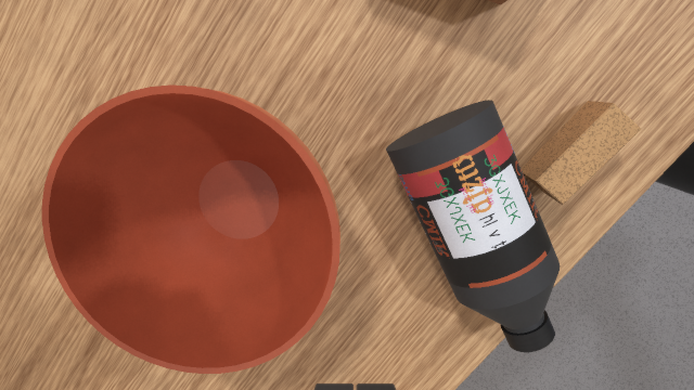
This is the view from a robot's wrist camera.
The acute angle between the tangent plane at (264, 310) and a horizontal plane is 62°.
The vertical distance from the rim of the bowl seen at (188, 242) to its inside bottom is 8 centimetres.
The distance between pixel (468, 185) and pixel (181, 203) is 19 centimetres.
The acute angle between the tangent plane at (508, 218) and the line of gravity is 69°.
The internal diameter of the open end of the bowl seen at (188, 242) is 15 centimetres.
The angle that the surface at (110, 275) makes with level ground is 71°.
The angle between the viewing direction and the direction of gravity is 15°.
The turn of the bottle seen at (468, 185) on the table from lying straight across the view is 64°.
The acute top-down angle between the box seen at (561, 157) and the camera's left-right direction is 50°.
